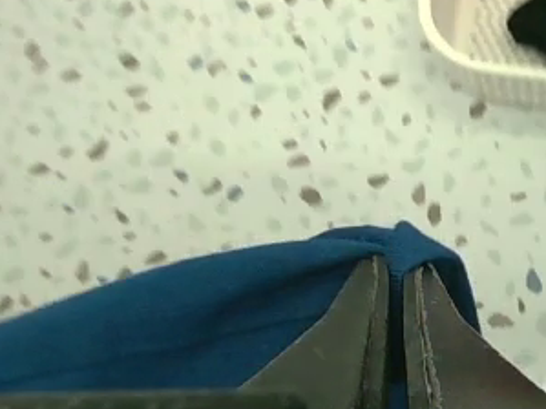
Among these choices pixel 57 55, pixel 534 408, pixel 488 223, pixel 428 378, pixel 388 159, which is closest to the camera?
pixel 534 408

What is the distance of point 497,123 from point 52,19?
1.603ft

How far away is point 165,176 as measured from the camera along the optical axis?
27.51 inches

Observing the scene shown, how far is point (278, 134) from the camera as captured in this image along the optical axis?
68.8cm

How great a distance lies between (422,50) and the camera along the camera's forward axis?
68.9 cm

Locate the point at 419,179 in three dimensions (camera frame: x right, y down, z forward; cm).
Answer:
(13.1, -2.2, 63.3)

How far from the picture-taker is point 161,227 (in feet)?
2.219

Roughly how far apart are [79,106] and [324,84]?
0.246 metres

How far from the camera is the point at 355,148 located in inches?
26.09

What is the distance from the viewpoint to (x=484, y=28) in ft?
2.208

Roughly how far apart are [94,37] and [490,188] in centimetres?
44.5

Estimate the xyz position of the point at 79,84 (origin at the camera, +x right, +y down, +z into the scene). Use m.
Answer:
(-0.192, -0.122, 0.769)

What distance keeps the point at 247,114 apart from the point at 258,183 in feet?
0.252

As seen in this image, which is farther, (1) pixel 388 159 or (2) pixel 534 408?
(1) pixel 388 159

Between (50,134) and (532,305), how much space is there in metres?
0.489

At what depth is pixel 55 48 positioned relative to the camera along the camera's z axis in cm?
79.7

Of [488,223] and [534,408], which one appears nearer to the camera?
[534,408]

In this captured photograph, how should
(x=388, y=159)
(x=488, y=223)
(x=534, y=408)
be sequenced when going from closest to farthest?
(x=534, y=408) → (x=488, y=223) → (x=388, y=159)

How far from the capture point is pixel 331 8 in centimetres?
73.7

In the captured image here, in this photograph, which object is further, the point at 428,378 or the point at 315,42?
the point at 315,42

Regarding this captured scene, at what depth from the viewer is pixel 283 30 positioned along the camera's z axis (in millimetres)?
739

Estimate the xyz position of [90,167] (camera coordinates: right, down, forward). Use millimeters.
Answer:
(-170, -36, 723)

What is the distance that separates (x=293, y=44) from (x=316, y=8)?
5.0 centimetres
